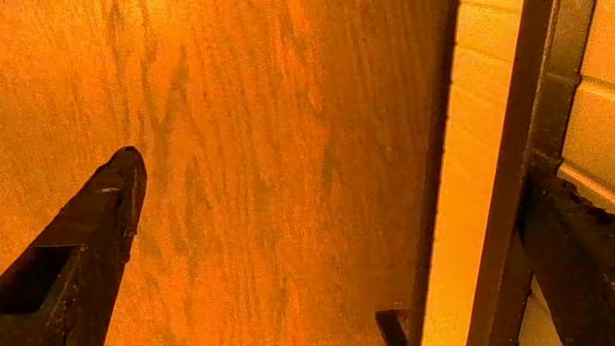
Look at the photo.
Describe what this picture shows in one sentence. A close view of an orange-brown wood-grain panel with a small dark piece near its lower right edge, beside pale and dark vertical strips, with dark gripper fingers at the left and right.
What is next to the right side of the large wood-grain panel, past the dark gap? a pale yellowish vertical strip
Pick the farther one: the spot at pixel [394, 335] or the surface at [215, 172]. the spot at pixel [394, 335]
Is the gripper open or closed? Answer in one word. Open
